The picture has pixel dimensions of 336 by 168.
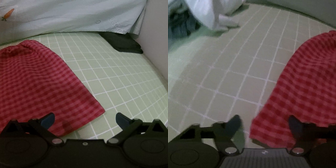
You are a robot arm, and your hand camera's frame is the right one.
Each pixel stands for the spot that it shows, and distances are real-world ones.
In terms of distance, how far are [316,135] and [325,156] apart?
3.1cm

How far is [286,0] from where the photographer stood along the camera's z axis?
1.140 feet

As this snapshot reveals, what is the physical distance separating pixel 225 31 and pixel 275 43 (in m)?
0.150

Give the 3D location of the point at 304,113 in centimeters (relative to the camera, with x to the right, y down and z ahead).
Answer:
(7.9, 4.4, 15.6)

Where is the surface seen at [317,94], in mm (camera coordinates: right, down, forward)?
(110, 17, 170)

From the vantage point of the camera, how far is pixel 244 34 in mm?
280

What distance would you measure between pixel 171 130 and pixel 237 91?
14.1 centimetres

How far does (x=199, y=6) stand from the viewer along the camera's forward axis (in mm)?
221

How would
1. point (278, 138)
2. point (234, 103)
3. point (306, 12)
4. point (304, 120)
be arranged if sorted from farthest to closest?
point (306, 12) > point (234, 103) > point (304, 120) > point (278, 138)

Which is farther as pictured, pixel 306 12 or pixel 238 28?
pixel 306 12

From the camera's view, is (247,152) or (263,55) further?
(263,55)

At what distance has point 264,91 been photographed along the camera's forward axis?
0.184 meters

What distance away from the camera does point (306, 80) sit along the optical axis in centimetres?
18.5

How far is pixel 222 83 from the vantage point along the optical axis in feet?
0.653

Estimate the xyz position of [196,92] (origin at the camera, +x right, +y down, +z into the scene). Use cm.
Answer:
(-10.3, 1.4, 19.3)

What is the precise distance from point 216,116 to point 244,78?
8.1 cm

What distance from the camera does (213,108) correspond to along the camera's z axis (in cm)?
17.4

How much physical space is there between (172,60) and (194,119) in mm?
197

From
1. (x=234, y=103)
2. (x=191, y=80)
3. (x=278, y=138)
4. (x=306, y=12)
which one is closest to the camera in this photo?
(x=278, y=138)

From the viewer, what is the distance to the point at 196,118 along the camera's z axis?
166mm

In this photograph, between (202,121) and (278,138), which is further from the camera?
(202,121)

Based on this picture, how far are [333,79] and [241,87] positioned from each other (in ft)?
0.586

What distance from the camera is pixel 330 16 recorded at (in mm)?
294
